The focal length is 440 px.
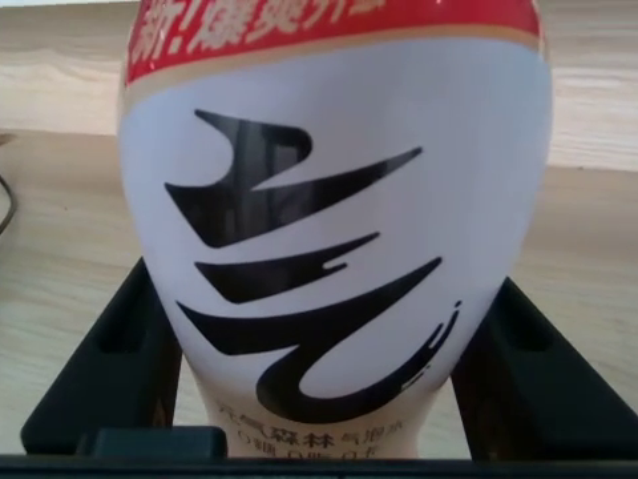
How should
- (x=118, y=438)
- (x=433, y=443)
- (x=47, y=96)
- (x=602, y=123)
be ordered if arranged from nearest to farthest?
(x=118, y=438) → (x=433, y=443) → (x=602, y=123) → (x=47, y=96)

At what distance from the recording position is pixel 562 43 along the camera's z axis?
31.3cm

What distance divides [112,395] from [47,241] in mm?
292

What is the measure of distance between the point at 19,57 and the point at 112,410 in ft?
1.746

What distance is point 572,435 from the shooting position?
0.070 metres

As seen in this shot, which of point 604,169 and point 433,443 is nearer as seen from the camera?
point 433,443

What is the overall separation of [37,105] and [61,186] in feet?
0.575

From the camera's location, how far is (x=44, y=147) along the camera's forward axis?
452 millimetres

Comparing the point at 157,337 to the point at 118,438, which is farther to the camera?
the point at 157,337

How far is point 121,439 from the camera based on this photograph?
5.9 centimetres

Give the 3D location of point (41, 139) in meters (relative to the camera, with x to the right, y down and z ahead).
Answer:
(-0.318, -0.115, 0.471)

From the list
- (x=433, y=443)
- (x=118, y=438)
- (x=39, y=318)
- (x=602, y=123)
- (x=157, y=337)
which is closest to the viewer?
(x=118, y=438)

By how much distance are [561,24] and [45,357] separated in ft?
1.242

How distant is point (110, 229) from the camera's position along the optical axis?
315mm

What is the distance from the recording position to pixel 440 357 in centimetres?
8.1

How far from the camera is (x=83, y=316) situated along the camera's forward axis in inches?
9.51

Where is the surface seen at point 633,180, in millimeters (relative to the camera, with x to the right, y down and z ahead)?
(231, -44, 344)

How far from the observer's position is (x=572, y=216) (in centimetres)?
31.4

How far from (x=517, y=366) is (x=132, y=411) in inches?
2.65

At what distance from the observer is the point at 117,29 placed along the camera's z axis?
0.399 m

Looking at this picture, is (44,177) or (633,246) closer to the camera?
(633,246)

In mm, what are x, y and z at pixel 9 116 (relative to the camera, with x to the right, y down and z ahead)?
(-379, -151, 500)

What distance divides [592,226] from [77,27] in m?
0.474
